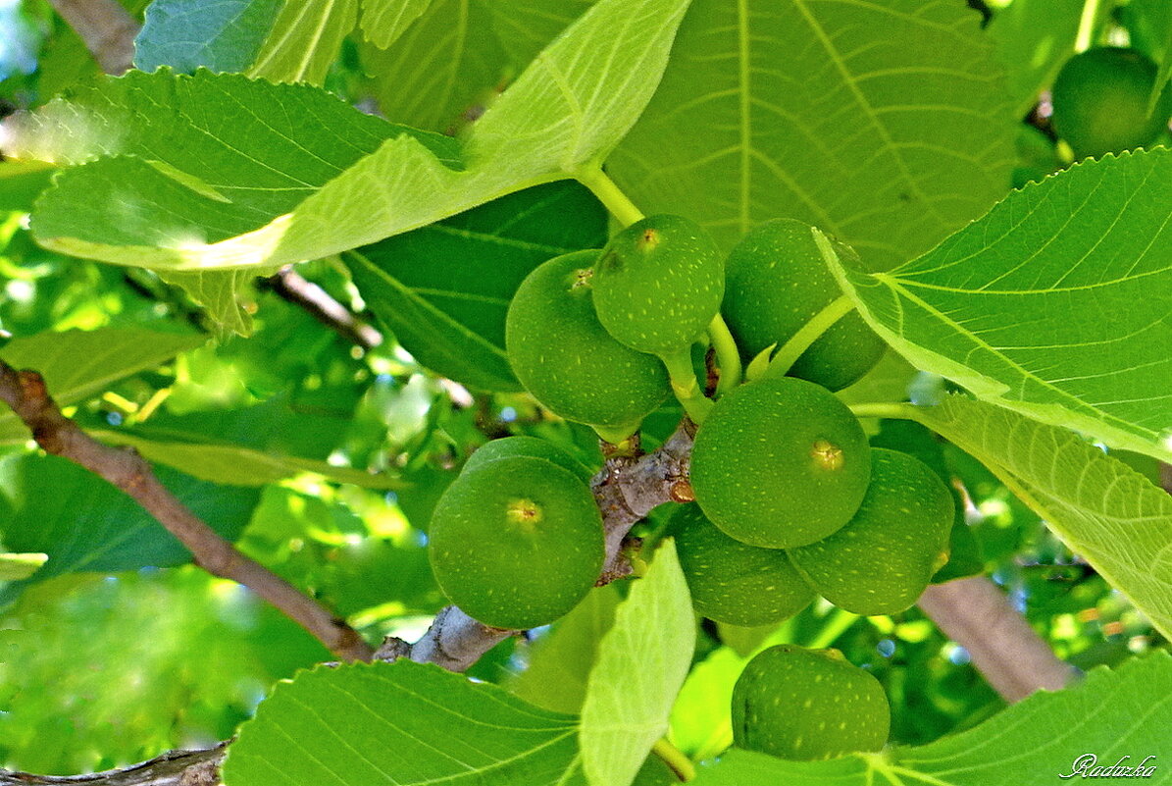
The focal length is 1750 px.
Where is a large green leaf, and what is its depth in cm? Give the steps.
Location: (188, 169)
Opposite edges: (10, 151), (452, 141)
Span in pixels = √((452 − 10)² + (151 − 141)²) = 442 px
Actual span ≈ 8.9 cm
Depth = focal length × actual span / span in pixels = 1750 × 8.9 / 442 = 35.2 cm
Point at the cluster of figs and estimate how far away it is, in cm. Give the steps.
Location: (743, 463)
Opposite edges: (541, 266), (889, 721)
Span in pixels = √((889 − 541)² + (721 − 266)²) = 573 px
Actual span ≈ 12.4 cm
Depth = focal length × actual span / span in pixels = 1750 × 12.4 / 573 = 37.9 cm
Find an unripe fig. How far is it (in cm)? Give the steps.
Location: (781, 463)
Opposite edges: (691, 473), (870, 454)
Span in pixels = √((870 − 691)² + (473 − 454)²) = 180 px
Actual span ≈ 3.7 cm
Depth = focal length × actual span / span in pixels = 1750 × 3.7 / 180 = 36.0 cm
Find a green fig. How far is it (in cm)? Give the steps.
Location: (578, 349)
Opposite edges: (527, 277), (635, 430)
Span in pixels = √((635 − 527)² + (430 − 277)²) = 187 px
Actual span ≈ 4.1 cm
Depth = focal length × actual span / span in pixels = 1750 × 4.1 / 187 = 38.4 cm
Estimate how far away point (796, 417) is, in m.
0.363
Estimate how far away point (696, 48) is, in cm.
47.2
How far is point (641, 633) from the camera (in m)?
0.310
